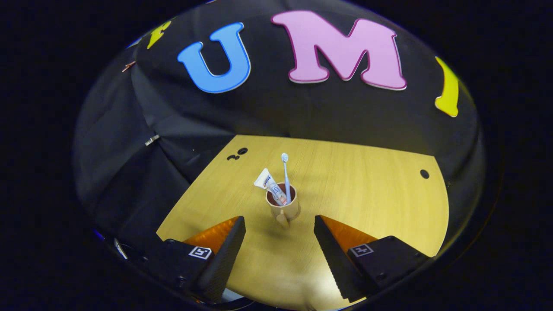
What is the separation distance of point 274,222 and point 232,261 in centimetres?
30.7

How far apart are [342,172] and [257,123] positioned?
0.43 meters

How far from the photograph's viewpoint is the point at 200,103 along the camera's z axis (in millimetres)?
512

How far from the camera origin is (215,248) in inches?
3.07

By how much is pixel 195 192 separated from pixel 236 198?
0.22 m

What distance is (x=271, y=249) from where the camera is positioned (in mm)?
303

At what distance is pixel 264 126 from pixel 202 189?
16.57 inches

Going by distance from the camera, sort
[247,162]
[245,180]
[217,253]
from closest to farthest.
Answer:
[217,253], [245,180], [247,162]

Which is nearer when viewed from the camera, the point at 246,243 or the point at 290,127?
the point at 246,243

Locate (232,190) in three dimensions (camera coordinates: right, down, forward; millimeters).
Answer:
(-170, 134, 497)

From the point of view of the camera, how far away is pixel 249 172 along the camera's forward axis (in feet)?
1.81

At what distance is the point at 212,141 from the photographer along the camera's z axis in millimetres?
760

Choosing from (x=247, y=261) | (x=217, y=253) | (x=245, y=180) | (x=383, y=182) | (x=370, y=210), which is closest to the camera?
(x=217, y=253)

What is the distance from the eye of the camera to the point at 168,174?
2.353ft

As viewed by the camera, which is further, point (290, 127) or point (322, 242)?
point (290, 127)

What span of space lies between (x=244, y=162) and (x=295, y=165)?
229 mm

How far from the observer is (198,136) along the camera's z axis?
2.339 ft

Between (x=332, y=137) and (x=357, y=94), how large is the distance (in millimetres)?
249

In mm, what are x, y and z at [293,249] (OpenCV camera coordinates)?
(43, 273, 293)

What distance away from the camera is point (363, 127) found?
0.43 meters

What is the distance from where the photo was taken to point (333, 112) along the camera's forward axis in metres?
0.43

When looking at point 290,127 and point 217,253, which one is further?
point 290,127

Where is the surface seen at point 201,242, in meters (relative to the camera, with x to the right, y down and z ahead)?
(-0.063, 0.078, 0.083)
